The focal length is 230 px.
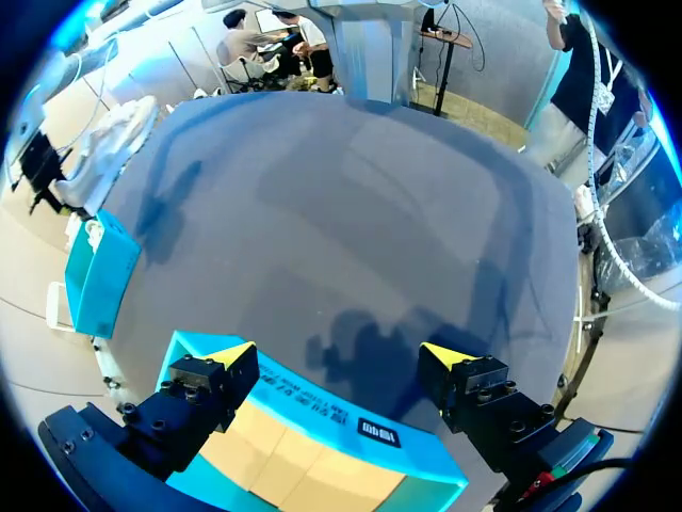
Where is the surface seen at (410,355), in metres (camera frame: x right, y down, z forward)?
(0.105, 0.138, 0.297)

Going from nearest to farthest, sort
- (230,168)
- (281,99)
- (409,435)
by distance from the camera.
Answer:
(409,435) → (230,168) → (281,99)

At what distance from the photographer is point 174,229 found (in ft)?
1.427

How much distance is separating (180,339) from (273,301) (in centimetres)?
16.9

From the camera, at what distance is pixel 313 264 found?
36.2 cm

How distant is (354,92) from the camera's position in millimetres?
749

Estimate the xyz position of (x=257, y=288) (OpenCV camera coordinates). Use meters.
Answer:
(-0.137, 0.046, 0.360)

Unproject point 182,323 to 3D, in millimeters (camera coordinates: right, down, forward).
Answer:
(-309, 123, 356)

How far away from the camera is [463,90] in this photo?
1.470 m

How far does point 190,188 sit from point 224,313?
1.176 feet

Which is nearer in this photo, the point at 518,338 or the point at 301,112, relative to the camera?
the point at 518,338

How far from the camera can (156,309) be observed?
14.71 inches

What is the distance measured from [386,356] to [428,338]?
69 mm

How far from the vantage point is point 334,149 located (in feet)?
1.445

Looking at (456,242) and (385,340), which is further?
(456,242)

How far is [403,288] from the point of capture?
1.087 ft

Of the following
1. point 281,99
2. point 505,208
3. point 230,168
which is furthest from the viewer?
point 281,99

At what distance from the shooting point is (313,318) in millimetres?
333

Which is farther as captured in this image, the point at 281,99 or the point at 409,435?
the point at 281,99

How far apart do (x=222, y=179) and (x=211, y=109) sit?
1.583 ft

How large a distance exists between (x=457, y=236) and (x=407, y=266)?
10.9 centimetres

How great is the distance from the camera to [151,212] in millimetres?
477

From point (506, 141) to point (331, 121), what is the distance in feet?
5.997
